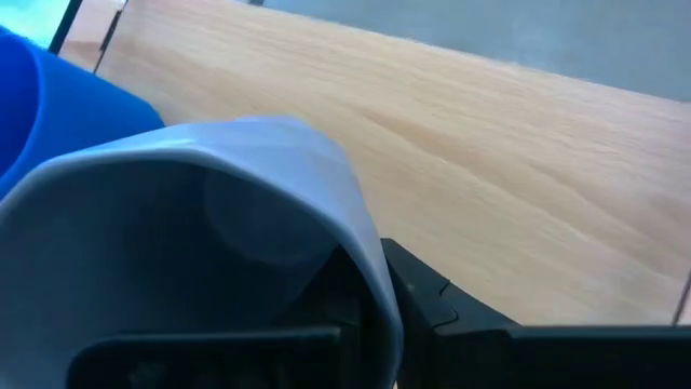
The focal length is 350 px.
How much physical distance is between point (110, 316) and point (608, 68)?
106.6 centimetres

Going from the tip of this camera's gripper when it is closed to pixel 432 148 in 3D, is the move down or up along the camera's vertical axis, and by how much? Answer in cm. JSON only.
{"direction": "up", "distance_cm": 4.6}

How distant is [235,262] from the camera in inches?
5.85

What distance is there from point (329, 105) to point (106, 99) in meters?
0.13

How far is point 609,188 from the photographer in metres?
0.18

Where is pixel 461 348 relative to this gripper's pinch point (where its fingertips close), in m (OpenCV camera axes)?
(0.007, 0.004, -0.058)

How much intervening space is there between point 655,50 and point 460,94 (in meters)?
0.94

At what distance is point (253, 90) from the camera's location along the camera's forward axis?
0.794ft

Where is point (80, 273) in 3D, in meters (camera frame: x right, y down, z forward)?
(-0.074, 0.022, 0.097)

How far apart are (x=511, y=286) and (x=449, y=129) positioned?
9.4cm

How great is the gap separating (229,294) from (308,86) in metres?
0.15

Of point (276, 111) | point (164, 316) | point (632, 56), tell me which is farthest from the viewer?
point (632, 56)

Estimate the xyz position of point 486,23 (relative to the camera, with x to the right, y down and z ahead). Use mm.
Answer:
(378, -460, 925)

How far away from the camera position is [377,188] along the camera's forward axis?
214 mm

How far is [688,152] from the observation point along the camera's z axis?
0.545ft

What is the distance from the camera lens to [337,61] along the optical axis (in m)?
0.23

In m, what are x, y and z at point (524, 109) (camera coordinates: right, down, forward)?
(0.098, -0.047, 0.190)

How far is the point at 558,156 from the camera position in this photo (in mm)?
185

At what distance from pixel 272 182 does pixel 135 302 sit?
83 millimetres

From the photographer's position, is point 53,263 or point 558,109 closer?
point 53,263

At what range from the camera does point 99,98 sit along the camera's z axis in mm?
197

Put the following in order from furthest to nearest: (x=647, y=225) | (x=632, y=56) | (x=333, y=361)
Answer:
(x=632, y=56) > (x=647, y=225) > (x=333, y=361)

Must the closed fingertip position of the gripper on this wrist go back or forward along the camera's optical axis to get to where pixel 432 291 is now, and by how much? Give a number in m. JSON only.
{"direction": "back", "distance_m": 0.037}

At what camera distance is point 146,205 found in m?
0.12

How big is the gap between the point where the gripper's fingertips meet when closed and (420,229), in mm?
101

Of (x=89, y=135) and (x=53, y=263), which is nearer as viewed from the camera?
(x=53, y=263)
